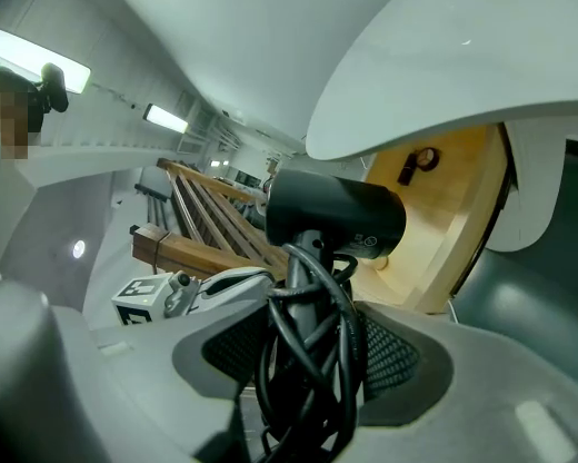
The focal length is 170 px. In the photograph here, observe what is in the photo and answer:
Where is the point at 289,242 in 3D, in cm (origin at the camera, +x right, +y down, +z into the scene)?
(0.0, 0.8, 13.4)

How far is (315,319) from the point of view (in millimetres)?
102

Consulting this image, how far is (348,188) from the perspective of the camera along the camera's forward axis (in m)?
0.126

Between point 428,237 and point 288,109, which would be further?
point 288,109

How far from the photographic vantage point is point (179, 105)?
7.405ft

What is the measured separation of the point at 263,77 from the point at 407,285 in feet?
5.203

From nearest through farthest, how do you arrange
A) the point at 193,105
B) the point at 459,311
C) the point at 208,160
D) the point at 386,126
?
the point at 386,126 < the point at 459,311 < the point at 193,105 < the point at 208,160

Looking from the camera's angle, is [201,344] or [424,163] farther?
[424,163]

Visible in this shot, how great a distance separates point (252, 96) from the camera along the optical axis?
1.509 meters

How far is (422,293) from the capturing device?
0.486 ft

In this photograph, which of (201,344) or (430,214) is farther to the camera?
(430,214)

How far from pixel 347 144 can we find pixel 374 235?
0.307 feet

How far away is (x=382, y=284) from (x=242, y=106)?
8.655ft

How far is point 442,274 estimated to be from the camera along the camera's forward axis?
143 millimetres

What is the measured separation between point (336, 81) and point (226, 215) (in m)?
1.889

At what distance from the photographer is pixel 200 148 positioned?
3.951m

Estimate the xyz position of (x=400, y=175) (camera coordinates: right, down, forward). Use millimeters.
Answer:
(244, -123, 308)

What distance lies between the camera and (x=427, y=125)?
2.48 inches

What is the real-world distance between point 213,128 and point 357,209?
502.8 centimetres

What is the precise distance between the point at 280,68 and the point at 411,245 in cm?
127.8

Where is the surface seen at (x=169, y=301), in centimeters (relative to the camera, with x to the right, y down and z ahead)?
(-15.4, 8.9, 19.0)

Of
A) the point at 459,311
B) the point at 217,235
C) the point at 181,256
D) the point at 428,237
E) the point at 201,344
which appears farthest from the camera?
the point at 217,235

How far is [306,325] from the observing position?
10.1cm
